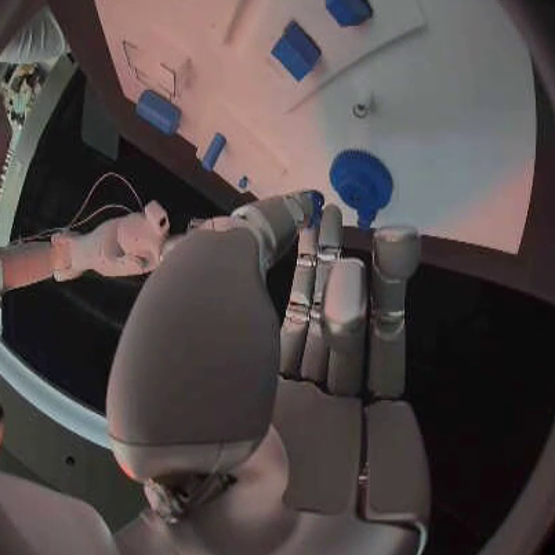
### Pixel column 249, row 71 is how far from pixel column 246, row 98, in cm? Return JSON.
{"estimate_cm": 2.9}

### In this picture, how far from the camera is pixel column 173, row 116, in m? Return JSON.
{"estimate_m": 0.180}

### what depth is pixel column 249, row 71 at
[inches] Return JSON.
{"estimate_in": 4.2}

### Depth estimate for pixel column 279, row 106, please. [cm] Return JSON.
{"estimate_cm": 12.8}

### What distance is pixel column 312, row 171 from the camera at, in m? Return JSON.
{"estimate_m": 0.190}

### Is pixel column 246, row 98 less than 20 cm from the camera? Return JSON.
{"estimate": true}

